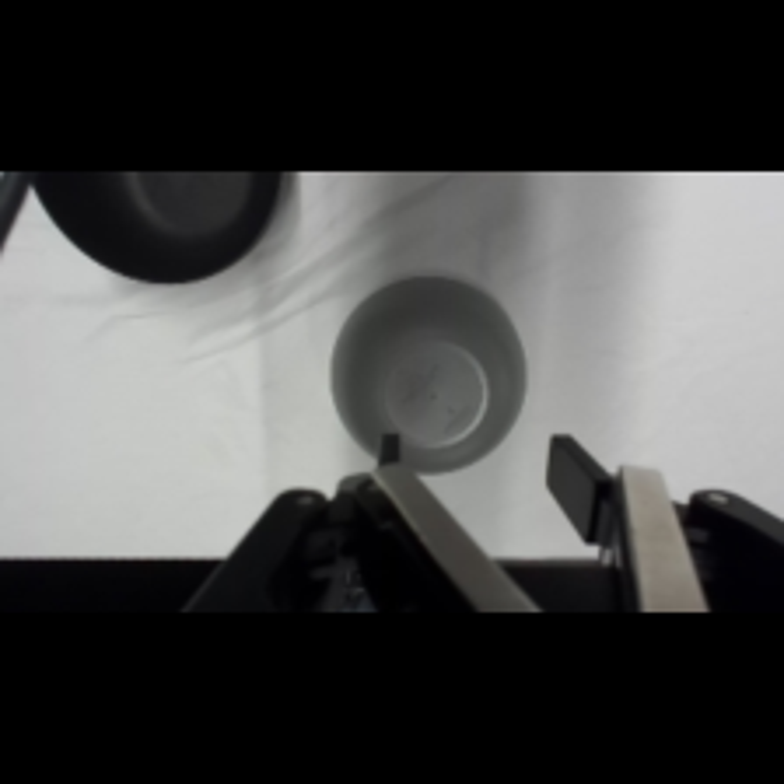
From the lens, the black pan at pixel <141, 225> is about 0.343 m away.
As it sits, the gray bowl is 0.055 m tall.
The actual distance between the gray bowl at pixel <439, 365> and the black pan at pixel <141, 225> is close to 0.266 m.
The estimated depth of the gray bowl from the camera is 0.336 m.
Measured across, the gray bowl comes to 0.159 m.
